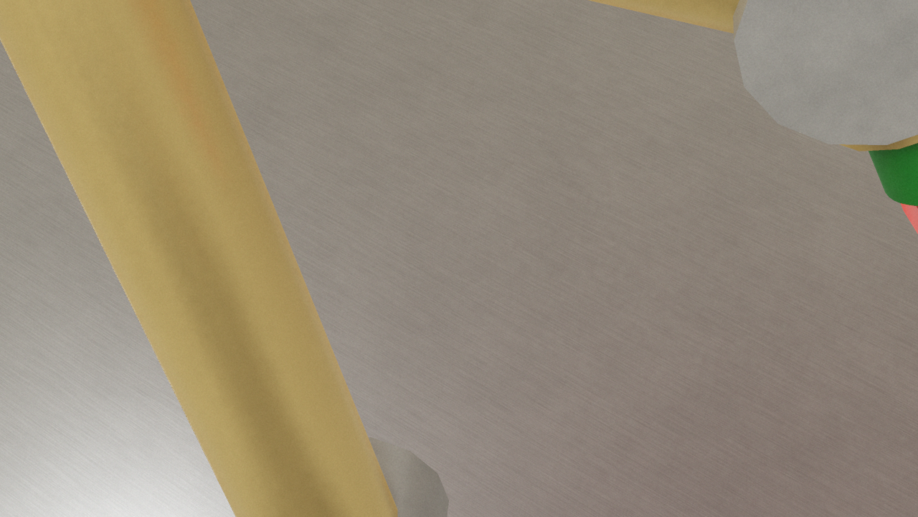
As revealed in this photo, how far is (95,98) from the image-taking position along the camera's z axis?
31.74 inches

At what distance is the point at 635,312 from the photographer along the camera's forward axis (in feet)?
4.482

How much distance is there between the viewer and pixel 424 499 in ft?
3.538

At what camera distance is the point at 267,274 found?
0.898 metres

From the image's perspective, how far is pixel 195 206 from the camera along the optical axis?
0.853 meters

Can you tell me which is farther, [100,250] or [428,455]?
[100,250]

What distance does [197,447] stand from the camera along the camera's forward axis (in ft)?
4.213

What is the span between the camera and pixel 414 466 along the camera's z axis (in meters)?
1.086

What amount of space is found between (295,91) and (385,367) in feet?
1.103

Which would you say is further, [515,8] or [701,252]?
[515,8]

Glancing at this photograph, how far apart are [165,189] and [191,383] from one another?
0.402ft

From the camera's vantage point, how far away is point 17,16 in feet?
2.569

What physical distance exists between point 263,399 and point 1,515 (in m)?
0.390

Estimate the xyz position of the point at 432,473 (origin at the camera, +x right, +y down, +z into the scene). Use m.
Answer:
(-0.015, 0.125, 1.096)

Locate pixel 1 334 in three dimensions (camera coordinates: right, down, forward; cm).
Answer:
(-33.2, 5.5, 137.4)

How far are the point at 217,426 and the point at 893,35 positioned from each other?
0.389m

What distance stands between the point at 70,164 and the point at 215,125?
0.067 meters

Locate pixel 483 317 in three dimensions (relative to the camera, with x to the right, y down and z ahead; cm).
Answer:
(1.7, 4.3, 136.8)

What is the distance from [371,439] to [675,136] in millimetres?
527

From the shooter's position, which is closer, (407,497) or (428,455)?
(407,497)

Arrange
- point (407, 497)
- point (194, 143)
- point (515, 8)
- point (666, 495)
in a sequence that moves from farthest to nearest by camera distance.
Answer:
point (515, 8) → point (666, 495) → point (407, 497) → point (194, 143)

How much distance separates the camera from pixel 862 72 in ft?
2.525

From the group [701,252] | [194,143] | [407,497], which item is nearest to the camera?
[194,143]
